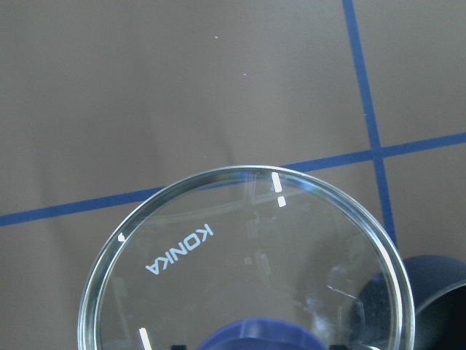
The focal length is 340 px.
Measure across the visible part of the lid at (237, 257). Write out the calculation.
Physical size: about 17.5 cm
Edges: (97, 257), (399, 257)
Apparent size = 399 - 97 = 302 px
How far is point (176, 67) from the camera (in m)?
0.323
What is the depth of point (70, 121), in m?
0.322
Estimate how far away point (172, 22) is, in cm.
32.1
